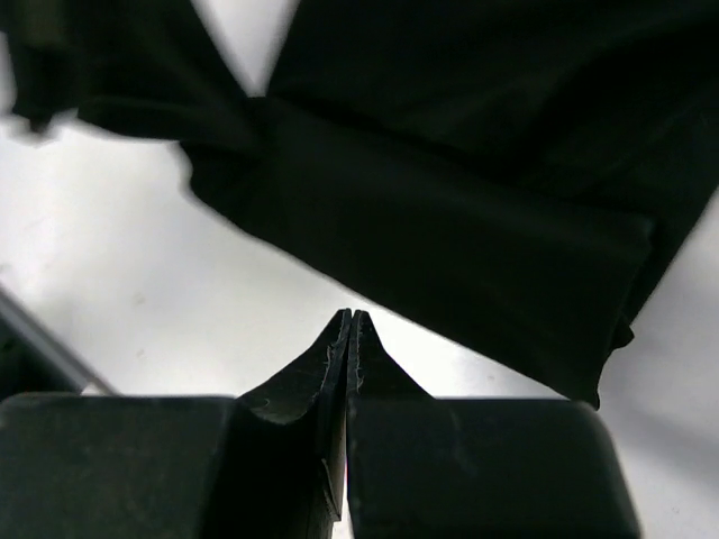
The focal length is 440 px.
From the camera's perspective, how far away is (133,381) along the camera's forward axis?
1.106 feet

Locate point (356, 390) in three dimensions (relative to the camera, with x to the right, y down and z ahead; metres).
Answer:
(-0.002, 0.023, 0.082)

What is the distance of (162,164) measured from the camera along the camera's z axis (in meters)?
0.305

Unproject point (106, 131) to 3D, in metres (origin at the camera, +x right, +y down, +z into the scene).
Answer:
(-0.115, -0.059, 0.191)

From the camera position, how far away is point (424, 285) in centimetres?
21.2

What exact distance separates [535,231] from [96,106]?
187 mm

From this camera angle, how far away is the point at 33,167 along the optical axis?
0.395 meters

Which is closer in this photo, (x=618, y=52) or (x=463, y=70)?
(x=618, y=52)

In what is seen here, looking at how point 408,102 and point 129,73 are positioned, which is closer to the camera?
point 129,73

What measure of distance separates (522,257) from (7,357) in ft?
1.489

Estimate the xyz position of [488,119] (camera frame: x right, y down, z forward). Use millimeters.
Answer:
(52, -64, 191)

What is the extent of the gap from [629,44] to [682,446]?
154 mm

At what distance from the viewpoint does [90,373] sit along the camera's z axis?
14.51 inches

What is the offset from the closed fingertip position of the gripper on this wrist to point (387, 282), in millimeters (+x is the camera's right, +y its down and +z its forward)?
(14, -11, 73)

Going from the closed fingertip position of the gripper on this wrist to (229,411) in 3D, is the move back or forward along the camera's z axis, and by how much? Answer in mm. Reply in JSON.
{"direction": "back", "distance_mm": 115}

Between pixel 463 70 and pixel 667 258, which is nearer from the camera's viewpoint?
pixel 667 258

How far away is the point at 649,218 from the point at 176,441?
18.4 centimetres

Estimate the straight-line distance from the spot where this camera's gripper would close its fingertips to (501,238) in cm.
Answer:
8.1

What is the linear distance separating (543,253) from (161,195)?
255mm

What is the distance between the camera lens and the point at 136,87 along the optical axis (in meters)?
0.176

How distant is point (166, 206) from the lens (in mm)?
305

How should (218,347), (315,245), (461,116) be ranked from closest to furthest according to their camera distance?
(461,116)
(315,245)
(218,347)

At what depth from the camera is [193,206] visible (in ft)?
0.958

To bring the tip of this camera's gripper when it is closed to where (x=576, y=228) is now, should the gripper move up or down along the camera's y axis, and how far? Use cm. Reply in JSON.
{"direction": "up", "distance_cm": 3.4}

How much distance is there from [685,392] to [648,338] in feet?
0.075

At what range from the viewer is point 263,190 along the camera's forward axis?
9.69 inches

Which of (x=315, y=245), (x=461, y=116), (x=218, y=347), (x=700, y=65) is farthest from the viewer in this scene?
(x=218, y=347)
